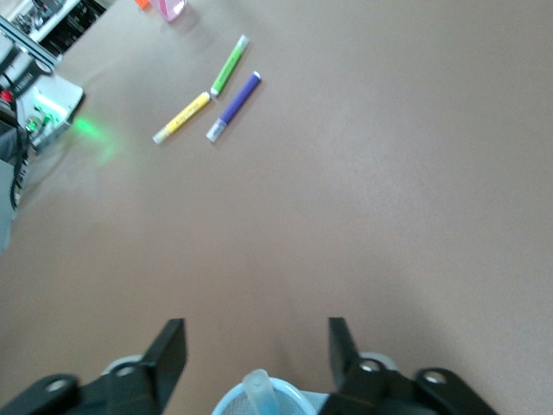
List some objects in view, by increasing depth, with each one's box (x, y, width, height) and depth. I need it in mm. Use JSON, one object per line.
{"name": "purple marker", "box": [207, 72, 54, 71], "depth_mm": 536}
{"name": "green marker", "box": [211, 35, 38, 62], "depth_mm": 588}
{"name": "yellow marker", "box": [153, 92, 58, 52], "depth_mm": 594}

